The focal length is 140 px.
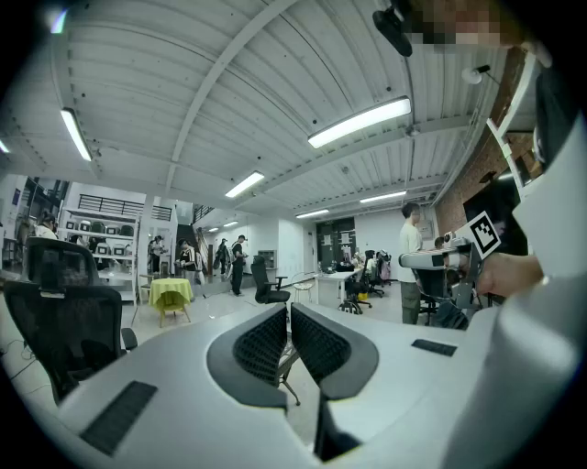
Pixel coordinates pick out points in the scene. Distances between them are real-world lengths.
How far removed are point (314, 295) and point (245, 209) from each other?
3.745m

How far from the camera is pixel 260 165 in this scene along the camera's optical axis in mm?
2565

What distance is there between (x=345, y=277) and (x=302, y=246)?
11.038ft

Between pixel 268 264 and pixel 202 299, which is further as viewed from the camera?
pixel 268 264

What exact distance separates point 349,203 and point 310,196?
1.647m

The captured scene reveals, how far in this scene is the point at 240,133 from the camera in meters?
1.711

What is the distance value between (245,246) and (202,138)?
445.9cm

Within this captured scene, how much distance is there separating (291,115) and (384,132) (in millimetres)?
1439

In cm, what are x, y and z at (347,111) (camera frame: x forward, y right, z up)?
(134.4, 70.4, 158.8)

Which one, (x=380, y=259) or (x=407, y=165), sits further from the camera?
(x=380, y=259)

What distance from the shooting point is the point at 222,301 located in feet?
9.938

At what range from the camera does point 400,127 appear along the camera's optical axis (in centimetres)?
142.8

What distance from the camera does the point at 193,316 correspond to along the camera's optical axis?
205.4 cm

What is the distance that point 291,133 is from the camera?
5.850 feet

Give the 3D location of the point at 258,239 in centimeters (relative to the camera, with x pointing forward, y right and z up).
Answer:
(525.3, -130.4, -16.2)

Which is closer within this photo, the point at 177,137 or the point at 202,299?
the point at 177,137

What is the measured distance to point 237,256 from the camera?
3.888 meters

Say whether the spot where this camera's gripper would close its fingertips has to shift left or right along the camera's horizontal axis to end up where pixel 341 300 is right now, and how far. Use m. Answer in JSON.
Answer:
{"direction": "right", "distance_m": 0.841}

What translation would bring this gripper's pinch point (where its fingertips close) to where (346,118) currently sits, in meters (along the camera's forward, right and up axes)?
(1.062, 0.576, 1.314)

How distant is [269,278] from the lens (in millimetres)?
4688

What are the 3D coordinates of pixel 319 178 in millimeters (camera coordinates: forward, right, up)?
(3128, 660, 1369)

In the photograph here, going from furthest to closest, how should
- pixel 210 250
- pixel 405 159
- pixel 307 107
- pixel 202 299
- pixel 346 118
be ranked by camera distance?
pixel 210 250
pixel 202 299
pixel 405 159
pixel 307 107
pixel 346 118

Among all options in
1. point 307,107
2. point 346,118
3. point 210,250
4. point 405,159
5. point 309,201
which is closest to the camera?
point 346,118

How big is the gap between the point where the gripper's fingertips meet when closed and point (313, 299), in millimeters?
3506

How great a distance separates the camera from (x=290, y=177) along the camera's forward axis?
2.762 m

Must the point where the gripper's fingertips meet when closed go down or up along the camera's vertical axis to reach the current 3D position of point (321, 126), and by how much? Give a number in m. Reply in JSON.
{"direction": "up", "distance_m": 1.600}

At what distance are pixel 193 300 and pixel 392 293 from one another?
521.4cm
